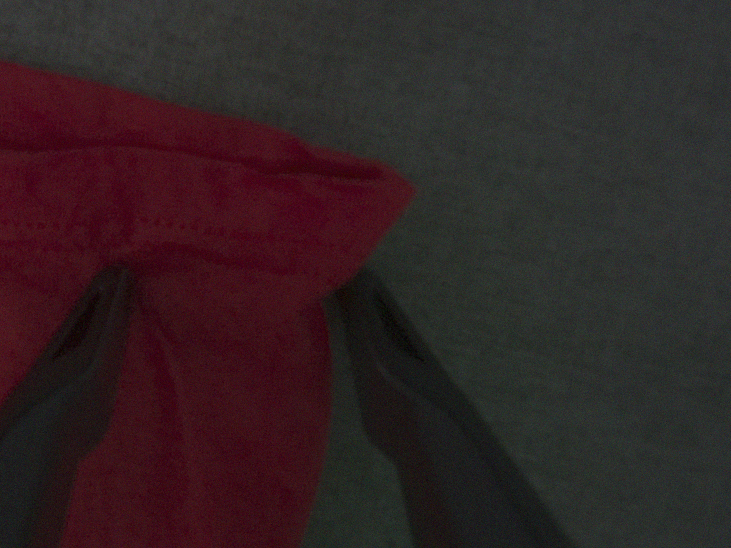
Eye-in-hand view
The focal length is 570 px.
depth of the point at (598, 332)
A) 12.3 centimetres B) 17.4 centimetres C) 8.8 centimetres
A) 12.3 centimetres
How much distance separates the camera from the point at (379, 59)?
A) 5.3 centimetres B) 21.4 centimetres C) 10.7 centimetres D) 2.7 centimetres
C) 10.7 centimetres
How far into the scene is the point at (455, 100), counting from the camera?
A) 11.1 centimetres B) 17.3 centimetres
A) 11.1 centimetres
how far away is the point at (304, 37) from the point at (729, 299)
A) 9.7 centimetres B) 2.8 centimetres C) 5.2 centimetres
A) 9.7 centimetres
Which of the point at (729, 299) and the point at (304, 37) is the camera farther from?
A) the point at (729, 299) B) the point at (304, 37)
A) the point at (729, 299)
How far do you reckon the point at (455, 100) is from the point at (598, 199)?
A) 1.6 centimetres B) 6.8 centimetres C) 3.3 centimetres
C) 3.3 centimetres
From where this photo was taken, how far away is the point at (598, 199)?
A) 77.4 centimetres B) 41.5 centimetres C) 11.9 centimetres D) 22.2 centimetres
C) 11.9 centimetres
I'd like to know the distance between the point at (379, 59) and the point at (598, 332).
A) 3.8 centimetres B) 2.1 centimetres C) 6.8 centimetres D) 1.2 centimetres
C) 6.8 centimetres
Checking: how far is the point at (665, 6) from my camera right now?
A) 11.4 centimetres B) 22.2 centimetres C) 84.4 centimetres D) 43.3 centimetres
A) 11.4 centimetres
